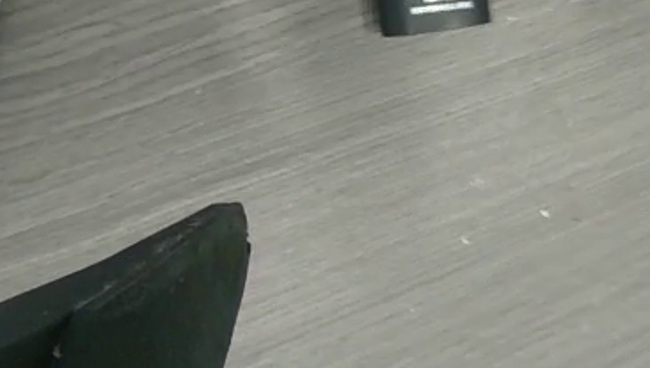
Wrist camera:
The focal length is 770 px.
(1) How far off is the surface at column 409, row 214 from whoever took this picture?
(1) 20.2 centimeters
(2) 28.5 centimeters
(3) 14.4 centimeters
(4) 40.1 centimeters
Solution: (2)
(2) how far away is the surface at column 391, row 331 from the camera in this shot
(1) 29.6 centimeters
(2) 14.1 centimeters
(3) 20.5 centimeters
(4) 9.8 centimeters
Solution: (1)
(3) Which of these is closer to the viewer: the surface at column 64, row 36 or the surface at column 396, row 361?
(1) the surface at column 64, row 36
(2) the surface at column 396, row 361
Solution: (1)
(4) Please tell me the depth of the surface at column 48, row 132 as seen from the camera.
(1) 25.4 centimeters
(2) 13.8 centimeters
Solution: (1)
